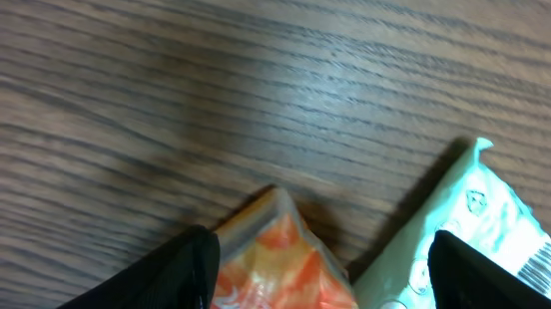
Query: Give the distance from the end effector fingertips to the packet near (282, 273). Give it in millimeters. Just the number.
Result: 21
